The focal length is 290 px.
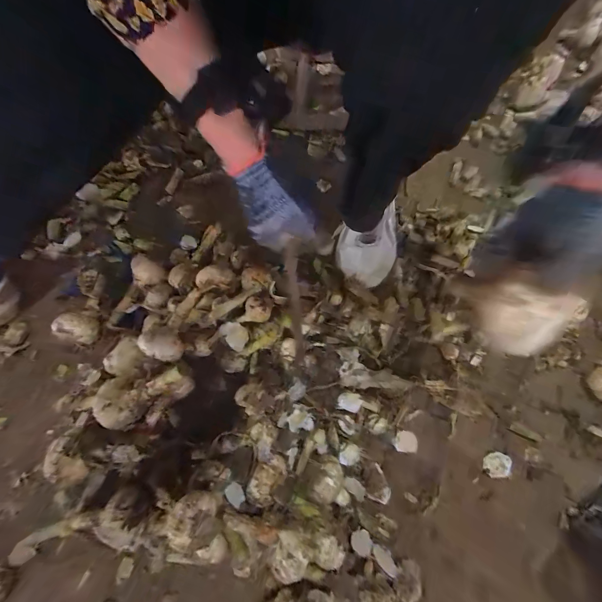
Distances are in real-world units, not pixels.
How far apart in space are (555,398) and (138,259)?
67.1 cm

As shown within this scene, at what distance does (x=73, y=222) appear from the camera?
1.648 feet

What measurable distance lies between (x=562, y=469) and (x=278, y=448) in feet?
1.32

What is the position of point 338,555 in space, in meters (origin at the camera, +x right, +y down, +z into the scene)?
(0.044, 0.299, 0.343)

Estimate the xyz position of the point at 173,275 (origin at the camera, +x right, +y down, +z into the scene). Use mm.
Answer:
(-193, -38, 442)

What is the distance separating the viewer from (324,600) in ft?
1.05

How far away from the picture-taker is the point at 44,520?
1.281ft

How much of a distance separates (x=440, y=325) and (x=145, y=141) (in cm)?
61.6

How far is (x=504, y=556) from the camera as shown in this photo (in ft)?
1.25

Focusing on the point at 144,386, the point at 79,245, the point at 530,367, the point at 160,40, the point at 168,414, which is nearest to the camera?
the point at 160,40

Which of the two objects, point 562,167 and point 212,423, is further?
point 212,423

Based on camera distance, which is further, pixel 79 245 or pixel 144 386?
pixel 79 245

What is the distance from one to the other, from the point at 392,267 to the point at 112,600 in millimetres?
591

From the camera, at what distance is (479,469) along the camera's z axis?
0.42m

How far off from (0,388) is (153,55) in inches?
19.38

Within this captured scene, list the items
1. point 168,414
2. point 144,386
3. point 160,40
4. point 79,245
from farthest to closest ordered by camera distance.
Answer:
point 79,245
point 168,414
point 144,386
point 160,40

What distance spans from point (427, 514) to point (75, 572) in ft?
1.52

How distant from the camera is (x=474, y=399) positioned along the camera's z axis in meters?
0.44

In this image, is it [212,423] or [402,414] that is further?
[212,423]

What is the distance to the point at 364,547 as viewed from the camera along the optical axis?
1.240ft

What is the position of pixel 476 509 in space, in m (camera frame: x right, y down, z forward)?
(0.241, 0.287, 0.401)

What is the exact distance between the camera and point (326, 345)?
45.0 cm

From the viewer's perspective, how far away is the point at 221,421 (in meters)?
0.52
